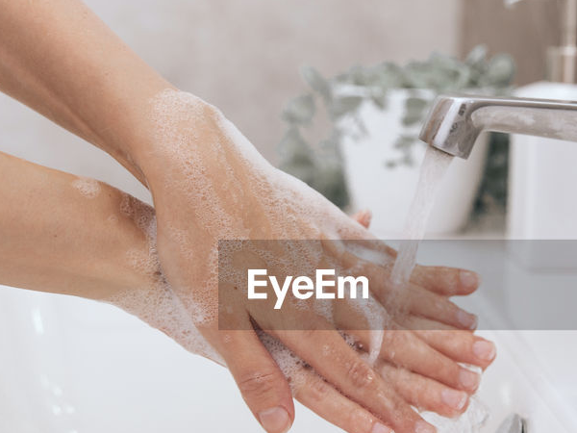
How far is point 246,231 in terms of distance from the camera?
559 millimetres

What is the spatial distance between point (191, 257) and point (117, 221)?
0.04 m

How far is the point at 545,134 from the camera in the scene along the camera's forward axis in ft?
1.66

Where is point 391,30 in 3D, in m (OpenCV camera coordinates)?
(0.17, -0.30, 1.67)

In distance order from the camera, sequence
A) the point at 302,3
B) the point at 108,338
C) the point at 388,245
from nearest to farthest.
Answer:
the point at 388,245 → the point at 108,338 → the point at 302,3

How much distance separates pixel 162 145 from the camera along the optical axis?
557 mm

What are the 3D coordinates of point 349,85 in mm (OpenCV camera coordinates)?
(58, -122, 955)

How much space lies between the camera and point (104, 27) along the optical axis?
24.0 inches

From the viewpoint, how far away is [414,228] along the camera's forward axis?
50cm

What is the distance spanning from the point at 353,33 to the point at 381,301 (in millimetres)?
1134

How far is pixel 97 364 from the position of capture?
0.73 m

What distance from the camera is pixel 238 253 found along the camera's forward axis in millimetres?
552

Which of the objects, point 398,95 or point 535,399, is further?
point 398,95

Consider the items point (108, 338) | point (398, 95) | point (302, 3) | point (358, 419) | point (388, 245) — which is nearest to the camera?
point (358, 419)

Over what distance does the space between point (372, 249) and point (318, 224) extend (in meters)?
0.04

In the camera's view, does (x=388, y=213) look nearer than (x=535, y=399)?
No

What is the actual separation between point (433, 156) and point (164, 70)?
1210 millimetres

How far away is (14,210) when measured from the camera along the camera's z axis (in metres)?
0.48

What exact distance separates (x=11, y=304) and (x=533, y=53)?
2.21 feet

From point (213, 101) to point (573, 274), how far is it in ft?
3.23

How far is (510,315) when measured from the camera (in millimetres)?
682

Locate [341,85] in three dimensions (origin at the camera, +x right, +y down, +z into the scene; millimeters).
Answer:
(51, -123, 962)
